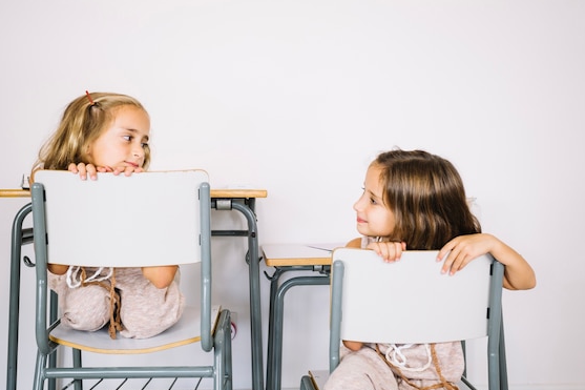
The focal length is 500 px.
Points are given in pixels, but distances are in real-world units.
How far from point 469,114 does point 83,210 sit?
1.60m

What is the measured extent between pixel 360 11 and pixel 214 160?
0.83 metres

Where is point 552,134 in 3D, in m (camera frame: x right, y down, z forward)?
(1.08, -0.25, 2.10)

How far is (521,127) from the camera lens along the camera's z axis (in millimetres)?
2084

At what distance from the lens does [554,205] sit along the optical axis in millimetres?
2107

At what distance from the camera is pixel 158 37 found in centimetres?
193

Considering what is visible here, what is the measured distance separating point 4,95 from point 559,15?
2.23 m

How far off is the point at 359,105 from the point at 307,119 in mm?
219

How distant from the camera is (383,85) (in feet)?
6.66

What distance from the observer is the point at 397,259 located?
2.83ft

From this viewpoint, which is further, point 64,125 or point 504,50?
point 504,50

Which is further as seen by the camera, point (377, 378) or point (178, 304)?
point (178, 304)

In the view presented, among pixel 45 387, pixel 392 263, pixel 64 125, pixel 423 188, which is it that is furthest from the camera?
pixel 45 387

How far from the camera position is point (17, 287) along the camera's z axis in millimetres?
1531

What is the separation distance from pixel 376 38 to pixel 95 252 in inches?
57.2

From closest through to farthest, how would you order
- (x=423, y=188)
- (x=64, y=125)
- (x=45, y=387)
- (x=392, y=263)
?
(x=392, y=263) → (x=423, y=188) → (x=64, y=125) → (x=45, y=387)

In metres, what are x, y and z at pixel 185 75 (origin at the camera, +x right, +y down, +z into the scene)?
(-0.41, -0.46, 1.94)

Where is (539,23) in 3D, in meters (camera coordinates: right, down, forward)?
(1.02, -0.71, 2.09)

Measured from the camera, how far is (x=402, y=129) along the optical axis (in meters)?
2.03

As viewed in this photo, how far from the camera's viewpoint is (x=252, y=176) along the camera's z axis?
1.98 metres

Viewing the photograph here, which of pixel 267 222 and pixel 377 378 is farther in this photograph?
pixel 267 222

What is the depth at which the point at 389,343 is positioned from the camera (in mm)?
948

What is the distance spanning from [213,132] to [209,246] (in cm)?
96
